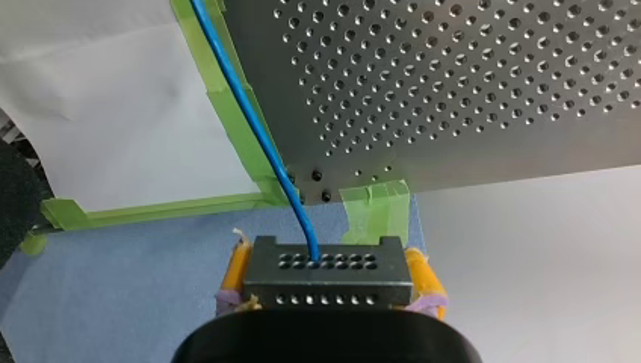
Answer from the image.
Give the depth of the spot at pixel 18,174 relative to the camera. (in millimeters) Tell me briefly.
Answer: 515 millimetres or so.
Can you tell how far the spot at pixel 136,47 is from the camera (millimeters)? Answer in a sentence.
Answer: It's roughly 397 millimetres from the lens.
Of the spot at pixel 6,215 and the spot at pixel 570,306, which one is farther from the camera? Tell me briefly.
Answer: the spot at pixel 570,306
